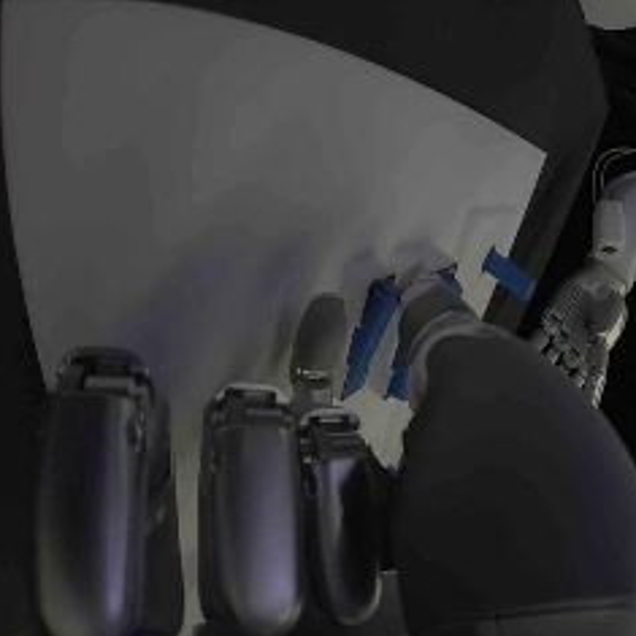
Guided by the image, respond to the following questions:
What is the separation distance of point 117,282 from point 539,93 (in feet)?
0.976

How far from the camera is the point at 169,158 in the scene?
0.284 feet

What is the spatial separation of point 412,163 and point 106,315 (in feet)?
0.437

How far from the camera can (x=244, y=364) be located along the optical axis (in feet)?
0.447

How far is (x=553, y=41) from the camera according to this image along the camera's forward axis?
0.214m

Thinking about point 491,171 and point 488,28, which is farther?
point 491,171

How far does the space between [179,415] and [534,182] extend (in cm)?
35.4

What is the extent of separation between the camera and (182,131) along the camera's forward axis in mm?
86

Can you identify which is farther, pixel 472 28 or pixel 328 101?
pixel 472 28

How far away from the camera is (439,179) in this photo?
18.2 centimetres

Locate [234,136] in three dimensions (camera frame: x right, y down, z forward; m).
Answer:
(-0.024, -0.040, 0.097)

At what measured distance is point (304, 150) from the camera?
0.116 meters

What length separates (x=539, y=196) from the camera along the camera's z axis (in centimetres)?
35.9

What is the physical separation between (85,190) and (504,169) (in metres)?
0.260

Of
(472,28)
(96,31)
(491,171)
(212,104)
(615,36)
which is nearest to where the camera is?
(96,31)

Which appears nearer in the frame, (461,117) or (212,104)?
(212,104)

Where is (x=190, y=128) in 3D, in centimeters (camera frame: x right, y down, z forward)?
(-3.3, -3.8, 8.7)

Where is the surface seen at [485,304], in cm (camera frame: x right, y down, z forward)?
(17.8, -1.4, 36.3)

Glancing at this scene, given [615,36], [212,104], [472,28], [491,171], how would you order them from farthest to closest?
[615,36] > [491,171] > [472,28] > [212,104]

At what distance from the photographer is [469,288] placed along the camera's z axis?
0.925 ft

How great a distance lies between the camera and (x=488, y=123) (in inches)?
7.68

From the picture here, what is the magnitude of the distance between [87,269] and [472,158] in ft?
0.651

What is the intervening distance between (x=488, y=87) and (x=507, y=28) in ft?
0.104
